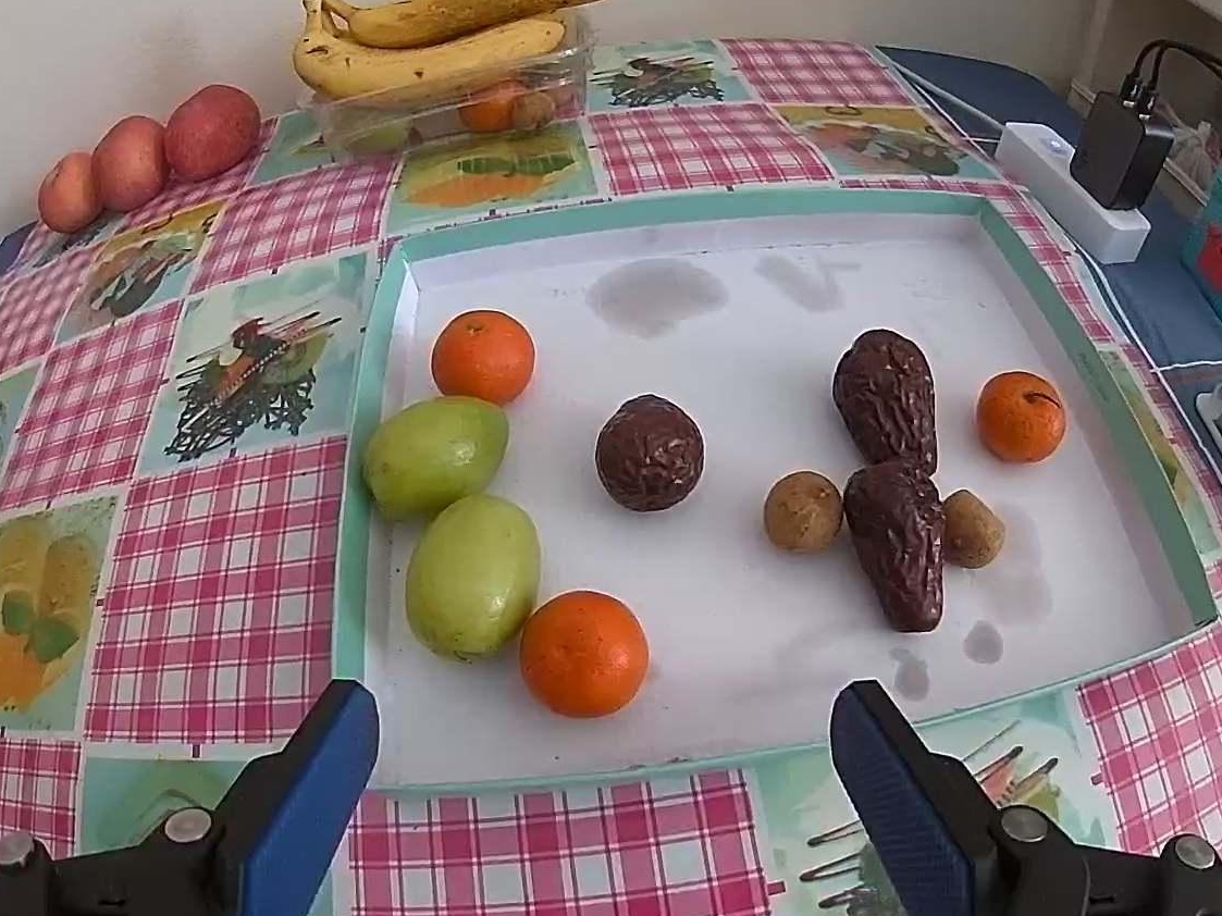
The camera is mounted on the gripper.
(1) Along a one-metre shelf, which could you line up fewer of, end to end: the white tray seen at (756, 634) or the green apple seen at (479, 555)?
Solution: the white tray
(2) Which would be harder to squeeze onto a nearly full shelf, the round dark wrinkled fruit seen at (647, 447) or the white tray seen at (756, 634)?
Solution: the white tray
